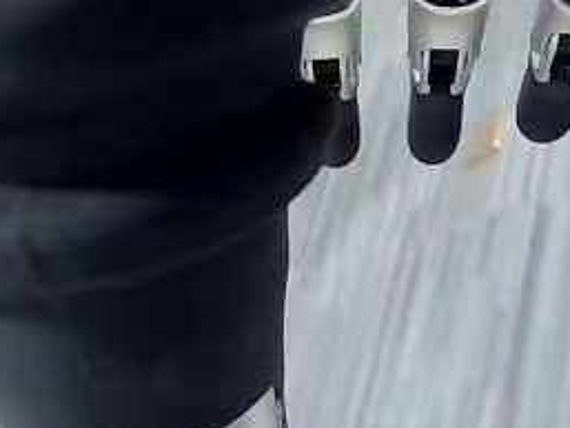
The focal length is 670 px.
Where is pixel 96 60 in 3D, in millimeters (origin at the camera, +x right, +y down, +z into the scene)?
(-13, -10, 49)

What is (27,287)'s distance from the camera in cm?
5.4

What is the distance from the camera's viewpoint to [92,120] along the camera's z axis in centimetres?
5.1

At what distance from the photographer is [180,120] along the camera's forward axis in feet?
0.18

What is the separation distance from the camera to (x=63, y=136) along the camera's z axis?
0.05 meters

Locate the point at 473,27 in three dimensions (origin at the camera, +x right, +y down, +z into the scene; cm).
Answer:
(4.3, -4.2, 15.4)

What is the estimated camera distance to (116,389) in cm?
5.9

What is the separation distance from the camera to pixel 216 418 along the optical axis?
6.3cm

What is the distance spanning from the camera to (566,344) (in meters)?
0.86

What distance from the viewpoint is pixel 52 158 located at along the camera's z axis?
0.05 m

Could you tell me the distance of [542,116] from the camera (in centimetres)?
17.6

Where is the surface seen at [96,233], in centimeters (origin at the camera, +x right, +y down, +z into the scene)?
(-1.4, 0.2, 5.3)

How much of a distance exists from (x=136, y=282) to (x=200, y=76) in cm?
1.7

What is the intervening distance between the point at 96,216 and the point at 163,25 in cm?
1.5
